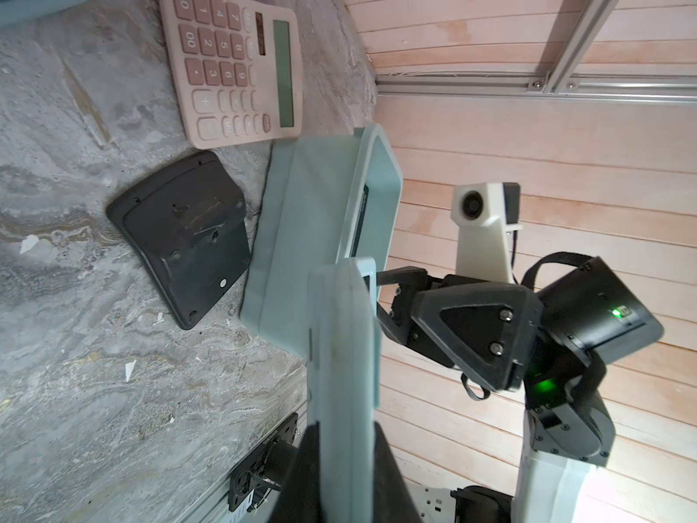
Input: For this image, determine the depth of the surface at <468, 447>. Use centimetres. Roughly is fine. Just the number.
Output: 73
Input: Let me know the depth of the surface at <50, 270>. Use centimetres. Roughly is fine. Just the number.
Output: 20
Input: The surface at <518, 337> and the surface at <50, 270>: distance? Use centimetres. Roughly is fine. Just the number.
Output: 31
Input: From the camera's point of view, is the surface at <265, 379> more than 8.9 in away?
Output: yep
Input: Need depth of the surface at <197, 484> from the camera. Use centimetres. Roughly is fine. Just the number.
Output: 38
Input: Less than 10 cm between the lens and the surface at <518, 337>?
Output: nope
